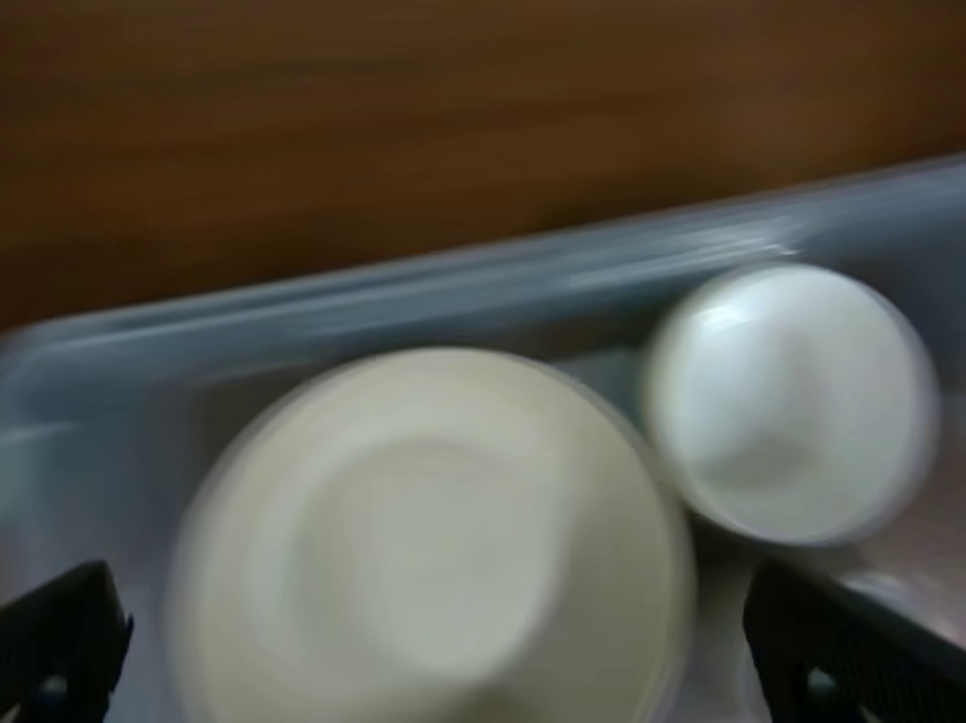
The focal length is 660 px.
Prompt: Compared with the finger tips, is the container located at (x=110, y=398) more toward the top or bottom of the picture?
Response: top

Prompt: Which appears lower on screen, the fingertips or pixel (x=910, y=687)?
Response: pixel (x=910, y=687)

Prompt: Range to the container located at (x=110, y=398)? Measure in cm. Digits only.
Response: 27.4

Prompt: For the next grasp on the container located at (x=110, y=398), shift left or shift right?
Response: left

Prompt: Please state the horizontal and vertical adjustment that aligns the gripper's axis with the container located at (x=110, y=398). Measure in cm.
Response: left 13.9; down 6.3

